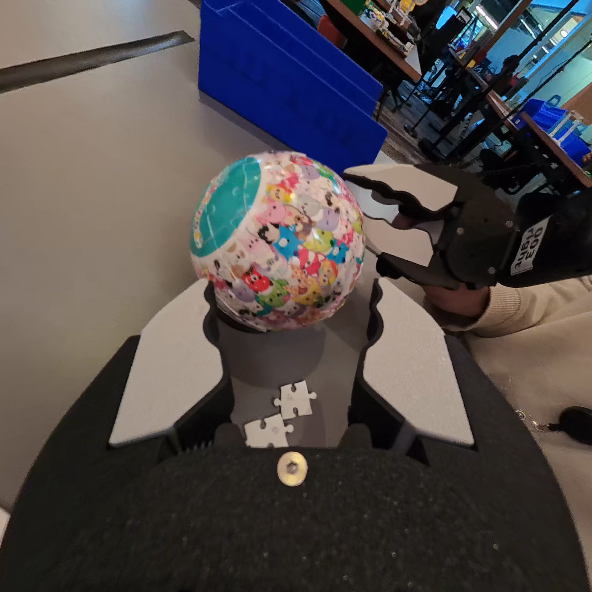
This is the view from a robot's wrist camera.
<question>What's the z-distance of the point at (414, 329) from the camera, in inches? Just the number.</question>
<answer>3.5</answer>
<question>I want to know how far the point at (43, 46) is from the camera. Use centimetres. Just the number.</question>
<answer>26.7</answer>
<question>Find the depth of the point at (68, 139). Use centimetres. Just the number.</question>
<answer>22.9</answer>
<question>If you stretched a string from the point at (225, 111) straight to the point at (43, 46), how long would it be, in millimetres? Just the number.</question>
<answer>196</answer>
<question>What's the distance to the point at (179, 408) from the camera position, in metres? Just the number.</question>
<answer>0.064</answer>
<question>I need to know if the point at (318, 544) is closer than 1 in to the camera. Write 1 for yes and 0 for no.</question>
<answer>0</answer>
